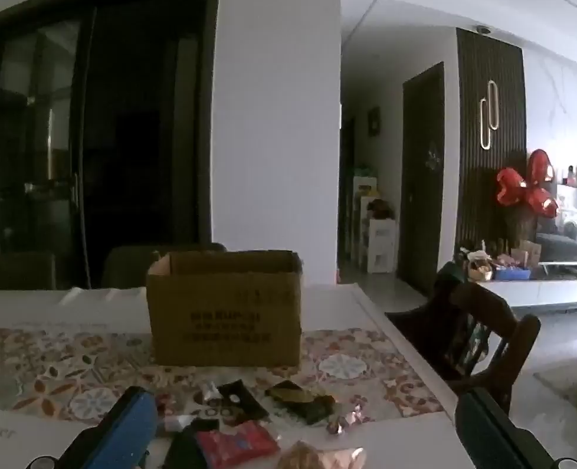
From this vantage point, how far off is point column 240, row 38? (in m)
1.536
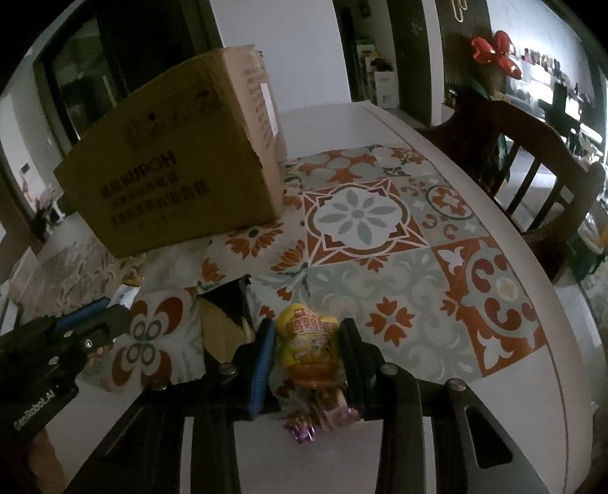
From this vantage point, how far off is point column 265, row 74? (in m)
0.182
